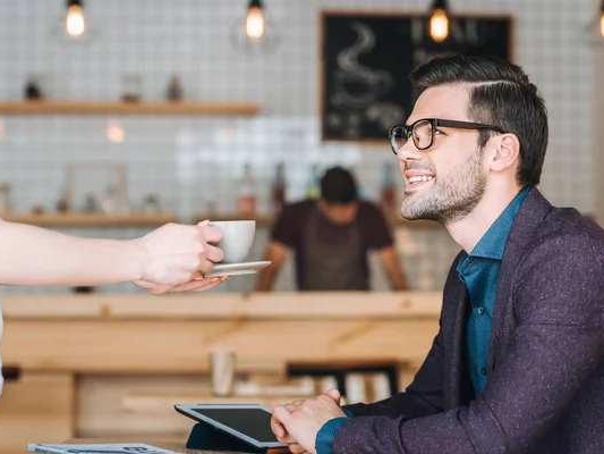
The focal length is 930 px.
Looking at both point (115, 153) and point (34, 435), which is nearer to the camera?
point (34, 435)

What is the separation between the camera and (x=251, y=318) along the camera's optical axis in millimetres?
3693

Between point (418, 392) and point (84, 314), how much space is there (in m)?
2.08

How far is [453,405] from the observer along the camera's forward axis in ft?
5.56

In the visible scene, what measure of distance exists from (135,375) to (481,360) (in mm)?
2241

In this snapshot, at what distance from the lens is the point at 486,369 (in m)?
1.65

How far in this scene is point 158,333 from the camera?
3.68 meters

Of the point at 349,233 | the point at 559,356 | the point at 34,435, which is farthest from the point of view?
the point at 349,233

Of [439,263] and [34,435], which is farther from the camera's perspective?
[439,263]

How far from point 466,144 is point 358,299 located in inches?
80.7

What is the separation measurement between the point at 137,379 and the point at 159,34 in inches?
105

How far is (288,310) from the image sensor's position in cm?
369

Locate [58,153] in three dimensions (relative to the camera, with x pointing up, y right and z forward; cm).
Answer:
(44, -148, 564)

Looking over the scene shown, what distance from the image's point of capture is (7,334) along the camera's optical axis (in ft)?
11.9

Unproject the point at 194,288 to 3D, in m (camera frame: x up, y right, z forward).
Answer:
(-0.10, -0.17, 1.45)

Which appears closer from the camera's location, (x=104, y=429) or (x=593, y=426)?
(x=593, y=426)

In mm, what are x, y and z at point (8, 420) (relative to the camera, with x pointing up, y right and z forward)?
(-737, -1120, 3550)

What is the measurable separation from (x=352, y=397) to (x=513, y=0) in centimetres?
343

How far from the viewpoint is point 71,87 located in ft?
18.4

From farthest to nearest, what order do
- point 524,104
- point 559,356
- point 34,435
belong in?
point 34,435 → point 524,104 → point 559,356

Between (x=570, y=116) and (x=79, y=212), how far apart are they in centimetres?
310

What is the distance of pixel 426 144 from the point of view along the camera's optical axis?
1752 mm

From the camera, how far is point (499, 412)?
1.36m
